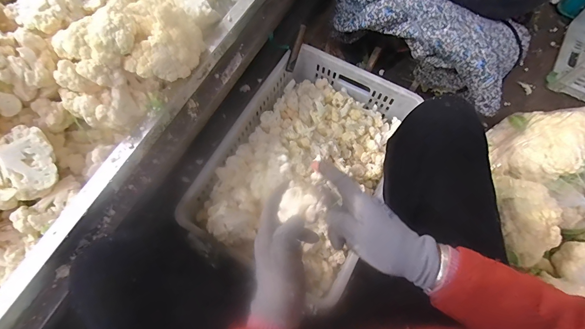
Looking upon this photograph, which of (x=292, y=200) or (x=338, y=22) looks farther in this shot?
(x=338, y=22)

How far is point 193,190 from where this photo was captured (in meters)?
0.616

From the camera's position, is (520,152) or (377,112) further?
(377,112)

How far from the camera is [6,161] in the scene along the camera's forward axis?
396 mm

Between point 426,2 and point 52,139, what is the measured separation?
0.737m

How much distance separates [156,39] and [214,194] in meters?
0.343

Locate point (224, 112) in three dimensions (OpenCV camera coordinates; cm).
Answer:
(-15.8, -12.2, 70.7)

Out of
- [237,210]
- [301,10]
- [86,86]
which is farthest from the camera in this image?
[301,10]

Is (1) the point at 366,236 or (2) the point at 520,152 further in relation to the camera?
(2) the point at 520,152

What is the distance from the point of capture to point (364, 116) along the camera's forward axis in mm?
756

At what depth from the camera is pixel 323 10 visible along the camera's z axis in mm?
945

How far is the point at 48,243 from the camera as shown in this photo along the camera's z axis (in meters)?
0.395

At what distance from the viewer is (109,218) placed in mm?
467

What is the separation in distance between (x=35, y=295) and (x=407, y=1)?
830mm

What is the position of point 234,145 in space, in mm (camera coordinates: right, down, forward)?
(-131, -42, 682)

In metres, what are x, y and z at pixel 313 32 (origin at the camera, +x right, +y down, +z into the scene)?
(0.067, -0.417, 0.960)

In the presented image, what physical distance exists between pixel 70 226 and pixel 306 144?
0.460 meters

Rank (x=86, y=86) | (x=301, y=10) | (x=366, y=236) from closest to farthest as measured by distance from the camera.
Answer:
(x=366, y=236), (x=86, y=86), (x=301, y=10)

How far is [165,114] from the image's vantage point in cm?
47.1

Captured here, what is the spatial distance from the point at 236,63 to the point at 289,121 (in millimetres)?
218

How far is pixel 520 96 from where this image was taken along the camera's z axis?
100.7cm

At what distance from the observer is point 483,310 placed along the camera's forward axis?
0.940 feet

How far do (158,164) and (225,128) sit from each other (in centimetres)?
23.5
